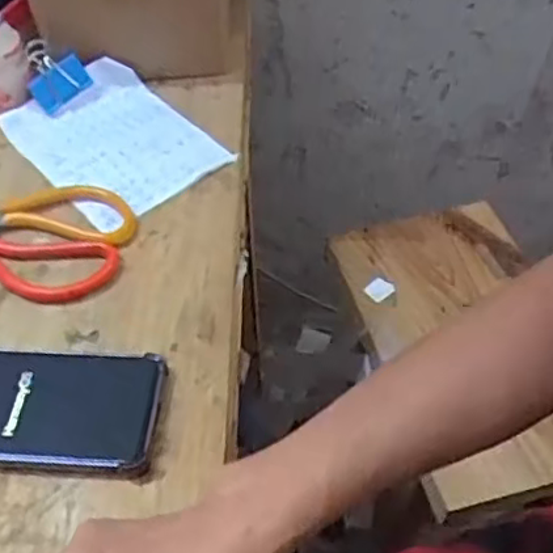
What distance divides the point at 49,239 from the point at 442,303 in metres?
0.411

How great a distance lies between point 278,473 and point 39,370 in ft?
0.633

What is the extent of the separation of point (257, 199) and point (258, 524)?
80.2 cm

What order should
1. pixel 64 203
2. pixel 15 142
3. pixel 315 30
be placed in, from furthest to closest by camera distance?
pixel 315 30 → pixel 15 142 → pixel 64 203

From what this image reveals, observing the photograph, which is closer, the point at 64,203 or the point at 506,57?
the point at 64,203

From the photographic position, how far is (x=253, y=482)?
1.159 feet

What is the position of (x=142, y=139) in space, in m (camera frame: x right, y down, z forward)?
(-0.118, -0.121, 0.636)

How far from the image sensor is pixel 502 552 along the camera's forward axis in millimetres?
515

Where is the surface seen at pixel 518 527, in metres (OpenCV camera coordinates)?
(0.175, 0.181, 0.536)

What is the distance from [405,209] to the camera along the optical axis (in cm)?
113.1

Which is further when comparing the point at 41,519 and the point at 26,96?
the point at 26,96

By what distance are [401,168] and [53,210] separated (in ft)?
2.036

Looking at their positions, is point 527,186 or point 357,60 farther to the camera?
point 527,186

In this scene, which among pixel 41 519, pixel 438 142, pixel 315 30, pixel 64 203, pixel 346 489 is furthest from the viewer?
pixel 438 142

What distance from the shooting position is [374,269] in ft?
2.586

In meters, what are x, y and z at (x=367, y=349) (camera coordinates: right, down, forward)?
(0.090, 0.072, 0.726)

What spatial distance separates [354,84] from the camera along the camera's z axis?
99.1 centimetres

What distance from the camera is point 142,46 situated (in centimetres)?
68.3

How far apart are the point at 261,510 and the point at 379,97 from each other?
765 mm

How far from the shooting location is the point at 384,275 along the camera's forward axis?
2.566 feet

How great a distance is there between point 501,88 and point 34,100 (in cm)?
60.0

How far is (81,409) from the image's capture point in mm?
446

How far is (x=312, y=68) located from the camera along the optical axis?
38.31 inches
